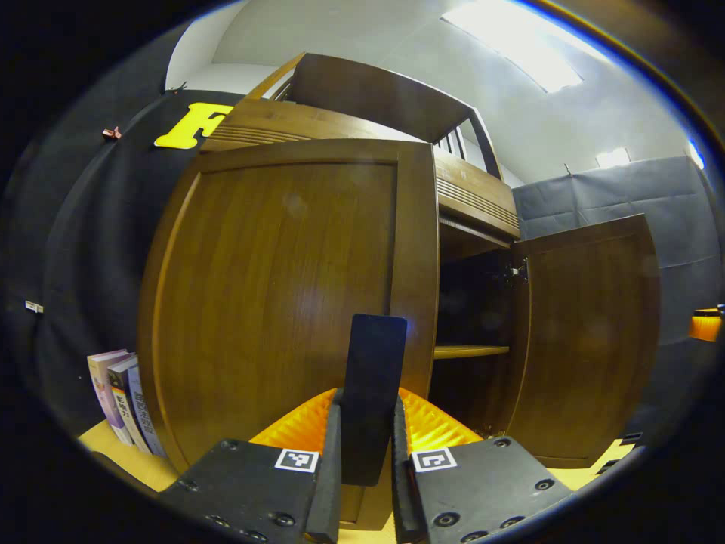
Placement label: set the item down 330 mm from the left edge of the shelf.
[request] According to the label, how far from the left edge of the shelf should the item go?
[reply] 330 mm
[request] What's the z-distance of the point seen at column 515, row 273 from the camera?
[reply] 395 mm
[request] The pale wooden inner shelf seen at column 469, row 351 closer than the spot at pixel column 396, row 199? Answer yes or no.
[reply] no
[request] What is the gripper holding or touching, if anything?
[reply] It is holding a flat, dark rectangular object between its fingers.
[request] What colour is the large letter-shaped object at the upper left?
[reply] Bright yellow
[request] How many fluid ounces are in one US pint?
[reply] 16 fluid ounces
[request] i need the depth for the brown wooden double-door shoe cabinet seen at column 472, row 204
[reply] 376 mm
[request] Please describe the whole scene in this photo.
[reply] A wide fisheye view shows a brown wooden cabinet with its doors open, revealing a shelf inside. A gripper reaches in from the bottom of the view, with a few books standing at the left. Dark cloth-like coverings hang around the area, and there are bright lights on the ceiling.
